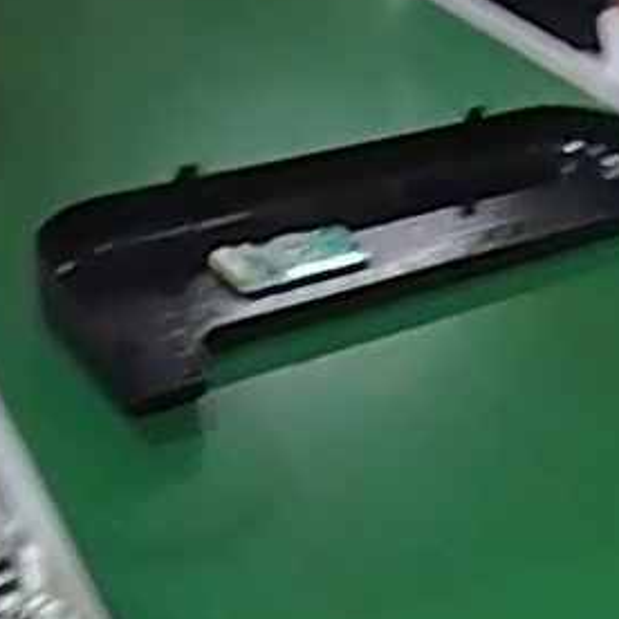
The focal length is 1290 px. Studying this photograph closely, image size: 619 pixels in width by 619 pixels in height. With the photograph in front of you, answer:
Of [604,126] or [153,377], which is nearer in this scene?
[153,377]

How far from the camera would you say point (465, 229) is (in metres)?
0.926

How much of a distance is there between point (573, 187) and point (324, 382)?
1.234ft

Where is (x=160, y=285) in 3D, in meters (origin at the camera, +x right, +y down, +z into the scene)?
(-0.093, -0.015, 0.812)

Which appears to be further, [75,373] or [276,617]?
[75,373]

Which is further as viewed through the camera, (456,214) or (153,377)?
(456,214)

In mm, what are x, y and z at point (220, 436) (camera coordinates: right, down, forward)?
(-45, 65, 674)

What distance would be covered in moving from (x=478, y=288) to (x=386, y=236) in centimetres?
7.8

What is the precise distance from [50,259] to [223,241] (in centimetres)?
12.4

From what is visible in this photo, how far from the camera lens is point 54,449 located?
0.704 meters

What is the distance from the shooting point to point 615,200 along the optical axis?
3.245ft

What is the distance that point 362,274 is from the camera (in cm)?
82.6

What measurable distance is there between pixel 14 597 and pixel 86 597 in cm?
3.0

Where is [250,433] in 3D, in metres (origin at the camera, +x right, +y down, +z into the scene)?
(-0.030, 0.063, 0.667)

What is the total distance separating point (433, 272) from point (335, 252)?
2.61 inches

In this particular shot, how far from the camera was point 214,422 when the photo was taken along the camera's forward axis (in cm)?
69.0

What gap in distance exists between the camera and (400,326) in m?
0.799

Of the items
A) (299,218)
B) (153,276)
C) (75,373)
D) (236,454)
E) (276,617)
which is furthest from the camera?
(299,218)

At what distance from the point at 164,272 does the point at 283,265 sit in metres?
0.076

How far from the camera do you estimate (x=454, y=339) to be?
784 millimetres

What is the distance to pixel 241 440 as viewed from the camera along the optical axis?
664 mm

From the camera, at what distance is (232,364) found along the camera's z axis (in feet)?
2.438

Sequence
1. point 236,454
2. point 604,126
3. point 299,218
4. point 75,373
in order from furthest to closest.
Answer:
point 604,126, point 299,218, point 75,373, point 236,454
